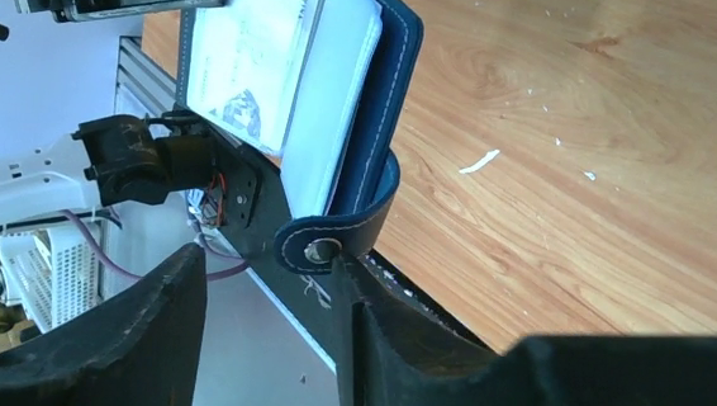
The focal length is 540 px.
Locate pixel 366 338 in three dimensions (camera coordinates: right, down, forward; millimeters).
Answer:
(1, 21, 86)

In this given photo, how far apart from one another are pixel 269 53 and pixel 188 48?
0.05 meters

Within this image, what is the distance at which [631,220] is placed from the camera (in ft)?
1.02

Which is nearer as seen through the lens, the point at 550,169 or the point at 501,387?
the point at 501,387

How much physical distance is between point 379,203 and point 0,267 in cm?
134.3

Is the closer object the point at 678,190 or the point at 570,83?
the point at 678,190

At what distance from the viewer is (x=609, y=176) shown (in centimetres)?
31.6

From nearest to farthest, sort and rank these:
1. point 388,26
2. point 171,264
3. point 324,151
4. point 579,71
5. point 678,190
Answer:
1. point 171,264
2. point 388,26
3. point 324,151
4. point 678,190
5. point 579,71

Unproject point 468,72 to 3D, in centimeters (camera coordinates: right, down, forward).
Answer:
(7.1, -8.6, 36.9)

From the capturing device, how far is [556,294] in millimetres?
348

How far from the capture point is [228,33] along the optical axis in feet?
0.77

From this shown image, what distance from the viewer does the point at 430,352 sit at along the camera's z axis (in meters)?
0.08

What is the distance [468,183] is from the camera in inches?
15.01

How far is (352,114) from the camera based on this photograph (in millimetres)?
190

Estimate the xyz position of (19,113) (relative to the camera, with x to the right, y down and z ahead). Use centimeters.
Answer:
(-49.4, -13.0, 73.3)

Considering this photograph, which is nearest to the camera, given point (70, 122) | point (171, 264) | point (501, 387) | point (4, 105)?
point (501, 387)

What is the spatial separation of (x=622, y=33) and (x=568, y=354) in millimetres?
308

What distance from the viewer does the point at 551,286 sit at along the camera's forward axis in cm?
35.0

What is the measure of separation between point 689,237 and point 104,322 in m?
0.29

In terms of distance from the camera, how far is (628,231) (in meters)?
0.31

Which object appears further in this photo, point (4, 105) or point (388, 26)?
point (4, 105)

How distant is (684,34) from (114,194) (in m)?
0.46

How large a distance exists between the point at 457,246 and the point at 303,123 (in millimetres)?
202
